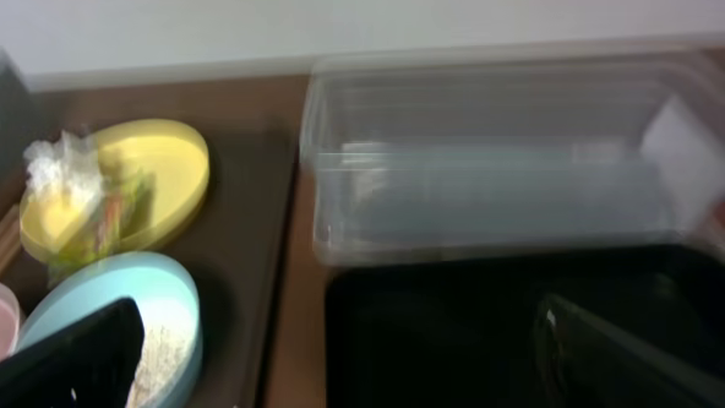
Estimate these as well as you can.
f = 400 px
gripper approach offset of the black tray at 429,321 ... 14.8 cm.
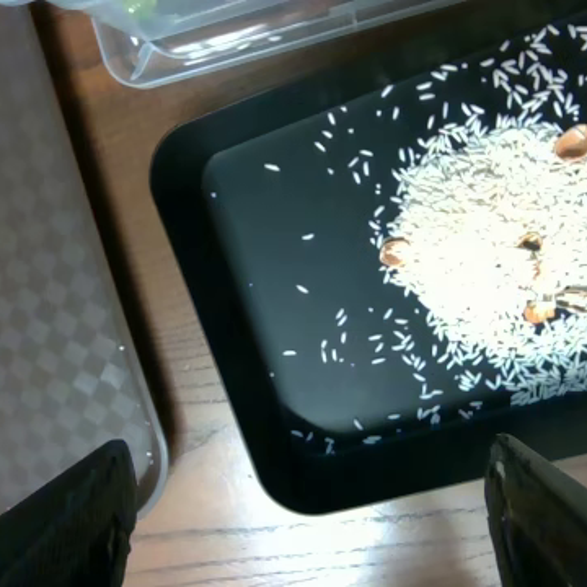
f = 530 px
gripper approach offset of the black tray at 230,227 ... 18.3 cm.
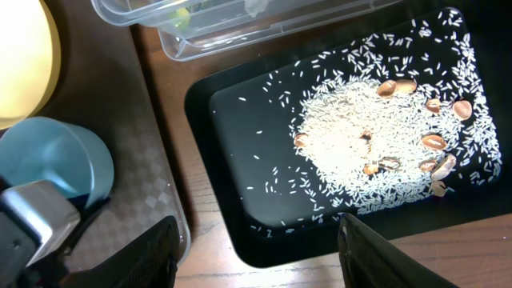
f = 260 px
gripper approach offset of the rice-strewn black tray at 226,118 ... 18.4 cm.
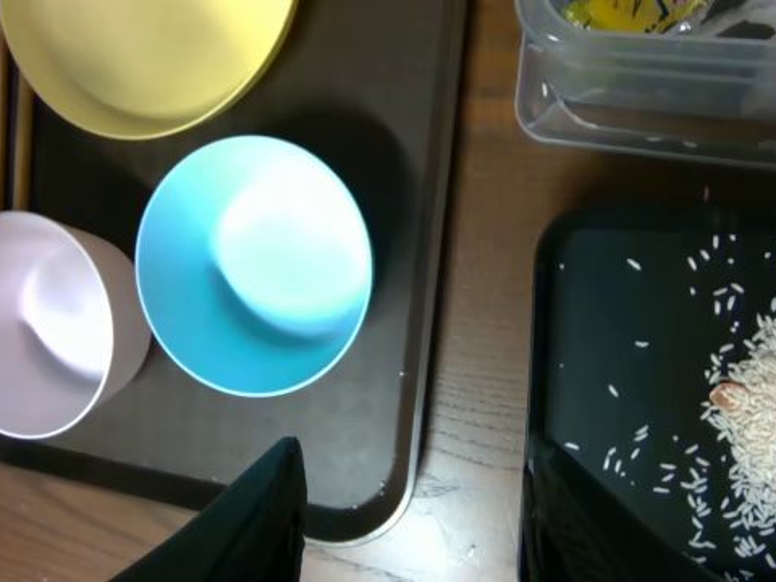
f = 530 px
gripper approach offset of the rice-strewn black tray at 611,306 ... 15.3 cm.
